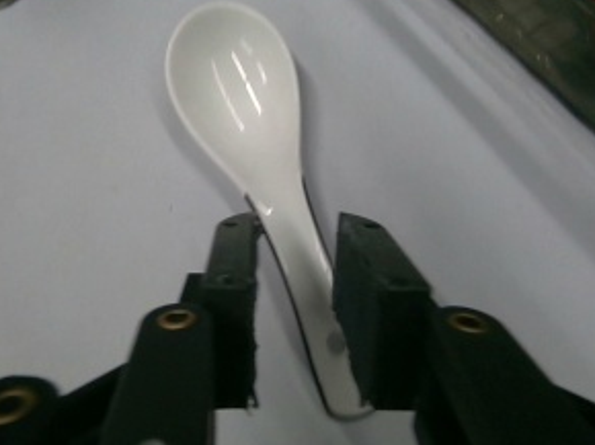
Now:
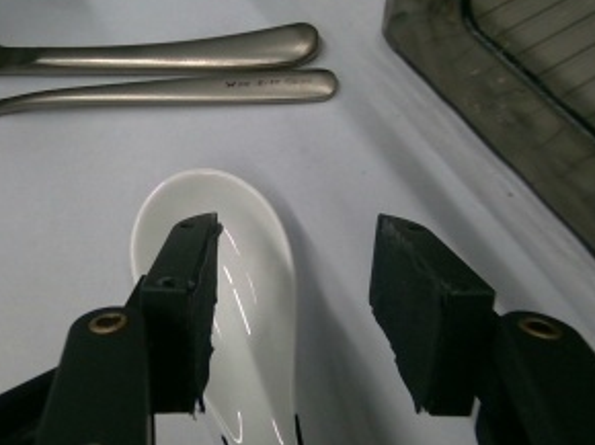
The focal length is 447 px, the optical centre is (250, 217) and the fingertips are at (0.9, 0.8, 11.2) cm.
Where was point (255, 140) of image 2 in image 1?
[260, 4]
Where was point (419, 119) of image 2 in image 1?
out of view
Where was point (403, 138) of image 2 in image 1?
out of view
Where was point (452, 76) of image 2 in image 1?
out of view
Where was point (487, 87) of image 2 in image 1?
out of view
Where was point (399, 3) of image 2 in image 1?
out of view
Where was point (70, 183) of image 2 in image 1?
[102, 41]
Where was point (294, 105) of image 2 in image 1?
out of view
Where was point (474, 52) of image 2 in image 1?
out of view
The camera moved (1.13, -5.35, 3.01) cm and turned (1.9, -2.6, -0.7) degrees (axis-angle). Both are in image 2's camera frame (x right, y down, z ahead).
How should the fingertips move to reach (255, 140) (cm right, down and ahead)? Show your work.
Match in image 1: (260, 4)
Lens distortion: small
Without the rotation = (260, 4) rotated by (-1.9, 2.6, 0.7) degrees = (283, 22)
Disparity in y = 22 − 140 = -118 px
Pixels from centre = 22 − 217 = -195 px
Depth = (focal length × move down − pixels from centre × move ahead) / disparity = (447 × (-5.35) − (-195) × 3.01) / (-118) = (-2391.45 − (-586.95)) / (-118) = -1804.5 / (-118) = 15.3 cm
Right of the camera = (x − centre x) × depth / focal length = (255 − 250) × 15.3 / 447 = 0.2 cm
Down from the camera = (y − centre y) × depth / focal length = (140 − 217) × 15.3 / 447 = -2.6 cm
Offset = (right, down, depth) − fingertips = (0.2, -2.6, 15.3) − (0.9, 0.8, 11.2) = (-0.7, -3.4, 4.1) cm
Between the fingers? no
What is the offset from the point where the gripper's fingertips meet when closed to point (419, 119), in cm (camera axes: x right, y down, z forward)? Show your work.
Match in image 1: out of view, so can't triangulate
Estimated depth ≈ 14.5 cm
Right of the camera = (x − centre x) × depth / focal length = (419 − 250) × 14.5 / 447 = 5.5 cm
Down from the camera = (y − centre y) × depth / focal length = (119 − 217) × 14.5 / 447 = -3.2 cm
Offset = (right, down, depth) − fingertips = (5.5, -3.2, 14.5) − (0.9, 0.8, 11.2) = (4.6, -4.0, 3.3) cm
Between the fingers? no
